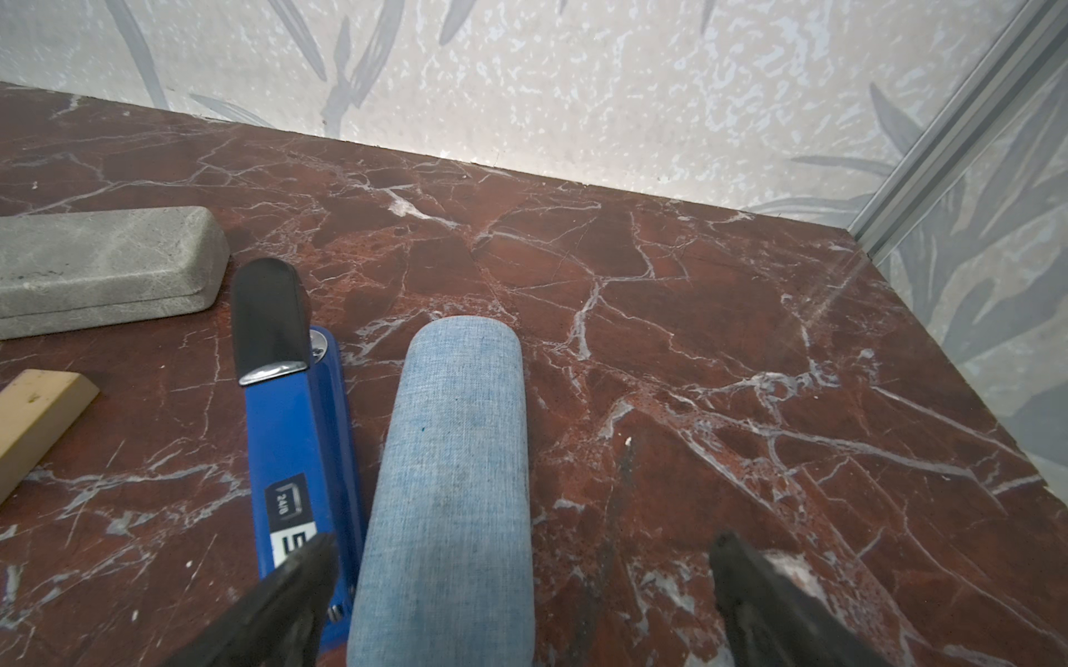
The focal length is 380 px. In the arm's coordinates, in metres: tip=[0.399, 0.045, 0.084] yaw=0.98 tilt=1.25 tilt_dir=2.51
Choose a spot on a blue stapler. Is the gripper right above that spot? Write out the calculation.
Blue stapler: at (287, 359)
Spot straight below the gripper: (503, 595)
Offset right in the image ≈ -0.091 m
Offset up in the image ≈ 0.071 m
Image right, in the arm's axes = (cos(yaw), sin(yaw)) = (cos(0.98), sin(0.98)) = (0.557, 0.830)
Image up, in the arm's axes = (-sin(yaw), cos(yaw)) = (-0.830, 0.557)
Move = offset right * image right + offset up * image up = -0.091 * (0.557, 0.830) + 0.071 * (-0.830, 0.557) = (-0.110, -0.036) m
Target = tip + move = (0.399, 0.045) + (-0.110, -0.036) = (0.289, 0.009) m
Distance to move = sqrt((-0.110)^2 + (-0.036)^2) = 0.116 m
Lined up (within 0.02 m)? 0.116 >= 0.02, so no
